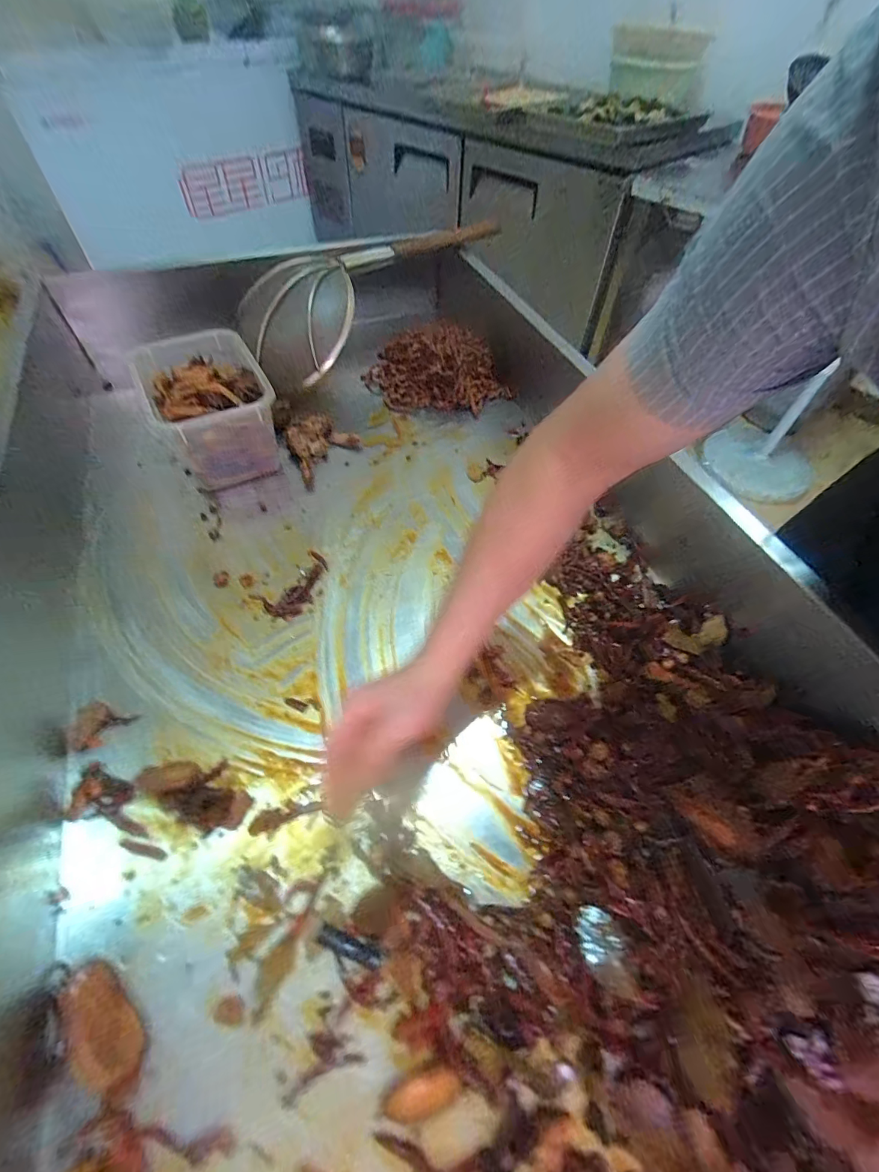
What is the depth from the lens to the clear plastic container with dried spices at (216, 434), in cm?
66.9
